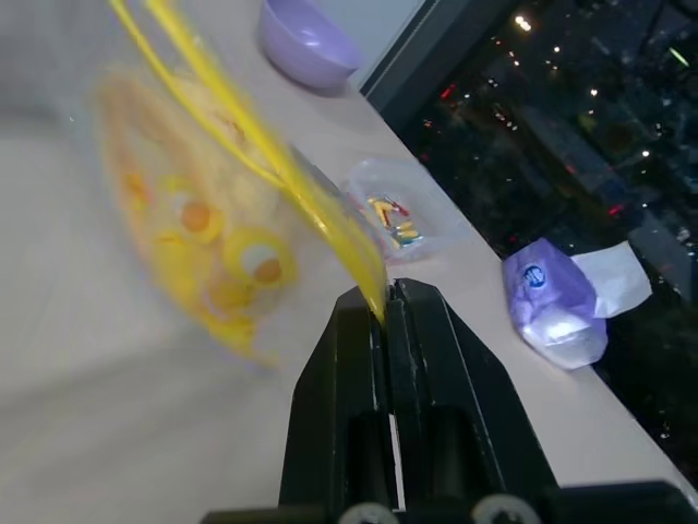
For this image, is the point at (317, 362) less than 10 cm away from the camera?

Yes

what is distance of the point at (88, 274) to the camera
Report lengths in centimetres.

The depth of the point at (88, 274) is 20.8 cm.

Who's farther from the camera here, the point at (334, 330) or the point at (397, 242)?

Of the point at (334, 330) and the point at (397, 242), the one with the larger depth is the point at (397, 242).

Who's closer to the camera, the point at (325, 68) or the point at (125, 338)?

Of the point at (325, 68) and the point at (125, 338), the one in front from the camera's view is the point at (125, 338).

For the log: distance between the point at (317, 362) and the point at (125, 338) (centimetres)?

Measured in 3D, the distance from the point at (317, 362) to the point at (125, 338) is 16.6 cm.

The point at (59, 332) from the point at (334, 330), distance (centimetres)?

Measured point to point, the point at (59, 332) and the point at (334, 330) are 16.7 cm apart.

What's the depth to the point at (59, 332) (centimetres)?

Measured from the camera, the point at (59, 332) is 18.7 cm away.

